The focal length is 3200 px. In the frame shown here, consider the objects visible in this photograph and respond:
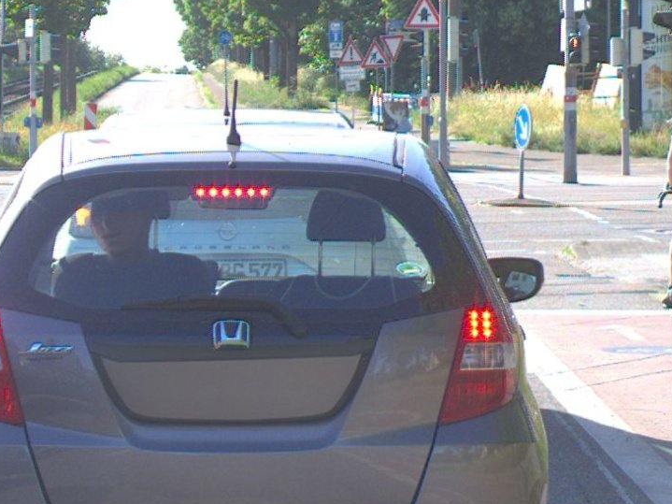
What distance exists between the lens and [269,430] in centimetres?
814

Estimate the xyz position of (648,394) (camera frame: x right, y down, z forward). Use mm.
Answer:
(1749, 788, 17946)

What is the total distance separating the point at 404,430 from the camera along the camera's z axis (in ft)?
26.7

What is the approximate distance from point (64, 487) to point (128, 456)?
196 mm

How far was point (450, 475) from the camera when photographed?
8126 mm

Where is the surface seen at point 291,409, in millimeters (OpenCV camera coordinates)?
(-114, 394, 8113)

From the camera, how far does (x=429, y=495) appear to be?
8119 mm

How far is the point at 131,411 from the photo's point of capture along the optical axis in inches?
319

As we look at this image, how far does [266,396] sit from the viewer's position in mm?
8128

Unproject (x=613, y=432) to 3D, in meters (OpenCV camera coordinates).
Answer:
(1.37, 0.88, 15.80)

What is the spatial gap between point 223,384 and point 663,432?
8093 mm

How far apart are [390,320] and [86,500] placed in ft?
5.70

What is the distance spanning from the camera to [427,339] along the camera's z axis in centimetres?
808

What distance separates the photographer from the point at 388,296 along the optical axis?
31.3ft

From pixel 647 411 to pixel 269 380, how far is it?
349 inches

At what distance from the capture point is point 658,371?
63.6ft

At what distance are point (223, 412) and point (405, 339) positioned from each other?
1.65 feet

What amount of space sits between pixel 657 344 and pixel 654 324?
1.83 m
